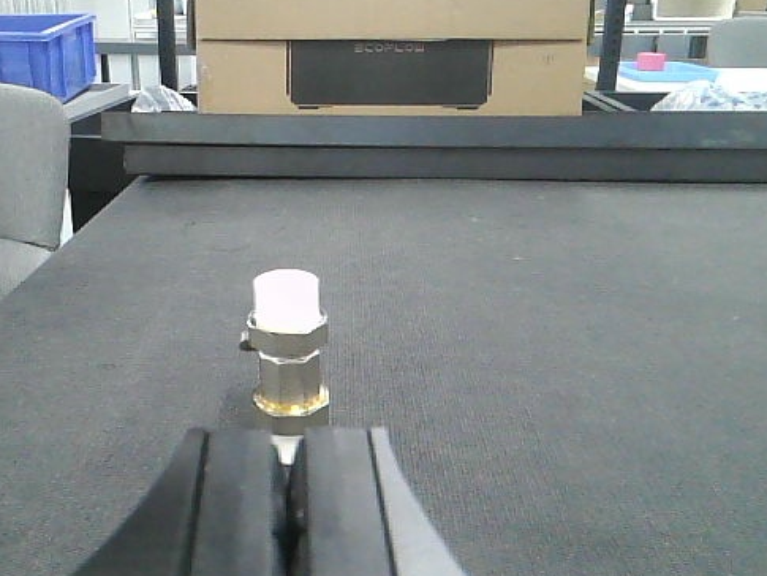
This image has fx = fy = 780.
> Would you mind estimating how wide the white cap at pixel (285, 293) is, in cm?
3.2cm.
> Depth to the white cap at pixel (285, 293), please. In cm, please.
38.3cm.
